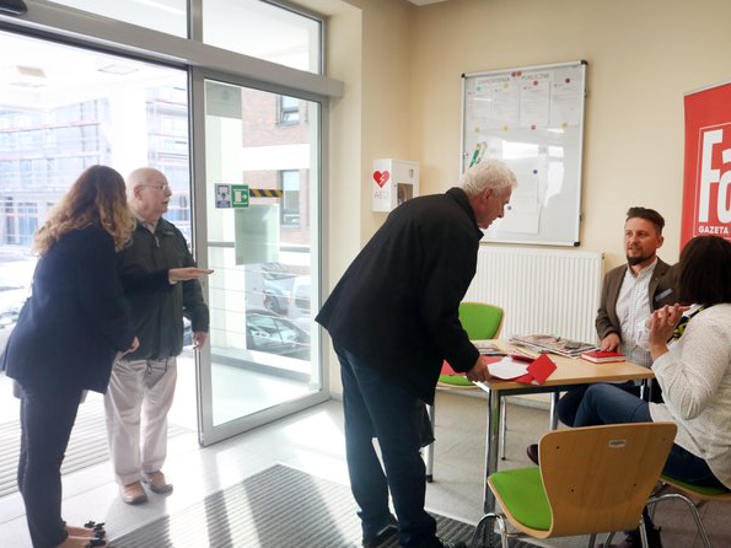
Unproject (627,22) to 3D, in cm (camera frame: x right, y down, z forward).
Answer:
(176, -169, 402)

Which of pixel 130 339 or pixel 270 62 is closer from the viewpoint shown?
pixel 130 339

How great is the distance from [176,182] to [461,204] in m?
2.02

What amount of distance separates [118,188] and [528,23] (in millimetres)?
3229

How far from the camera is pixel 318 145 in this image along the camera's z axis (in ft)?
15.0

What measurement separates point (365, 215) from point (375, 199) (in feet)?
0.51

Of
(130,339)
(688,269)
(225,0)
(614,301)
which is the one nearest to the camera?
(688,269)

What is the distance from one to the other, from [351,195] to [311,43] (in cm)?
114

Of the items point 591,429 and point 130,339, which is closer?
point 591,429

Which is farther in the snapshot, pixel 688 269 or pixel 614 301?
pixel 614 301

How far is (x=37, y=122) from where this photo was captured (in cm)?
367

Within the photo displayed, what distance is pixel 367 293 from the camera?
233cm

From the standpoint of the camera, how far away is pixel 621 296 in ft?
10.4

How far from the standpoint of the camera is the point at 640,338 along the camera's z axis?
3.03 m

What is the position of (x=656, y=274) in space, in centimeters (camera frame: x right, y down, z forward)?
(148, 0, 302)

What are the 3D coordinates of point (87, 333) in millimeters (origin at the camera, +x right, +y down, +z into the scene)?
(-1099, 237, 2510)

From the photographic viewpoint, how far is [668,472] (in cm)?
222

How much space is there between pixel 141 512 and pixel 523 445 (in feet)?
7.26

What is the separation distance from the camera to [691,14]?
378 cm

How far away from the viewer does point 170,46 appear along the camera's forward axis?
333cm

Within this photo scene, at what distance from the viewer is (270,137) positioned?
4.14m

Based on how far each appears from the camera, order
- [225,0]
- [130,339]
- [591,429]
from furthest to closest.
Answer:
[225,0] → [130,339] → [591,429]

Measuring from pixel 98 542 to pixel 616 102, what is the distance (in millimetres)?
3936
